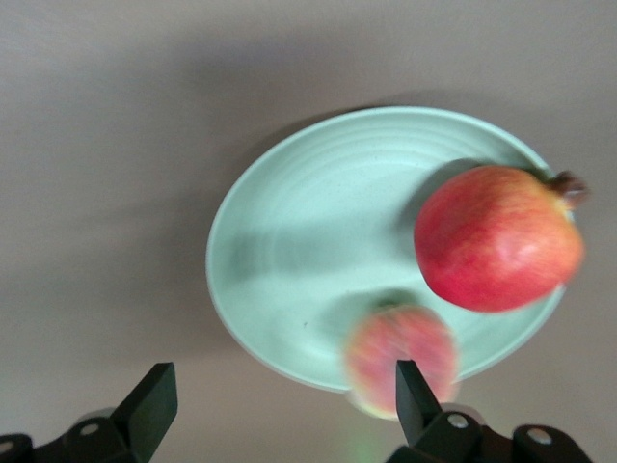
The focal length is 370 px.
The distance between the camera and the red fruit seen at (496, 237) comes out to 15.5 centimetres.
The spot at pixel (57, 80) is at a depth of 20.9 centimetres.
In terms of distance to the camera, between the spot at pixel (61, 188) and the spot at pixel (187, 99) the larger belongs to the spot at pixel (61, 188).
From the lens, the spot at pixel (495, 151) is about 20.6 centimetres away.
